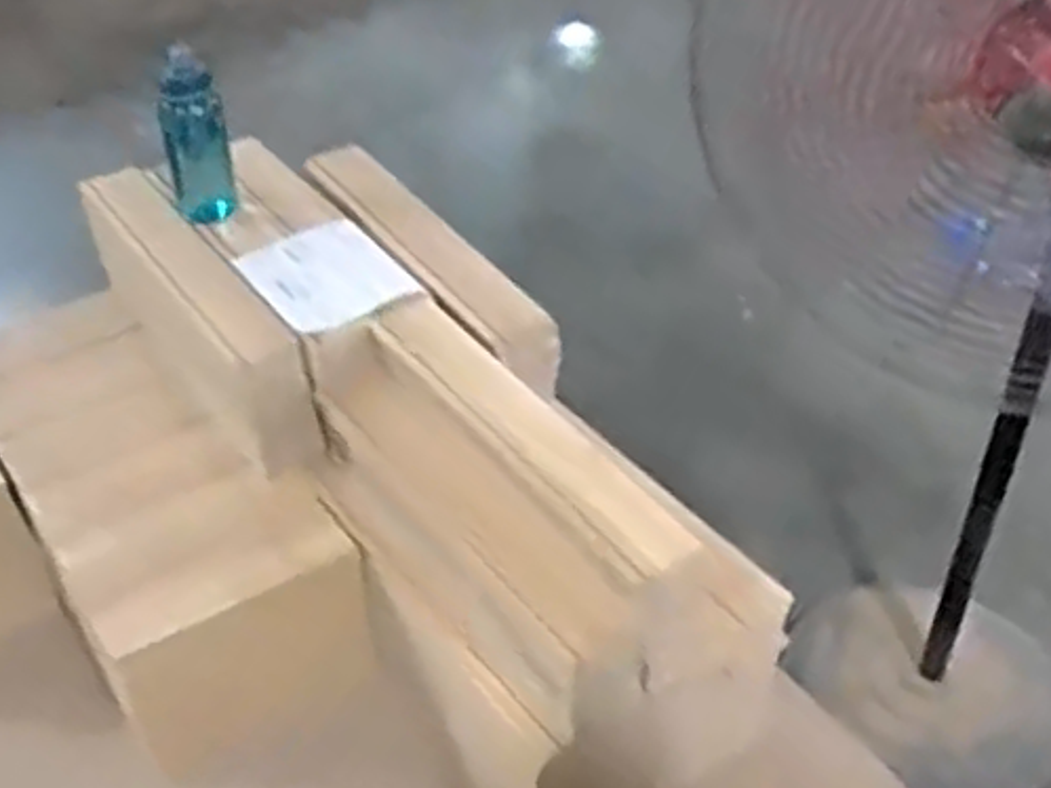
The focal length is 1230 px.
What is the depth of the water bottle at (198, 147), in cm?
165.5
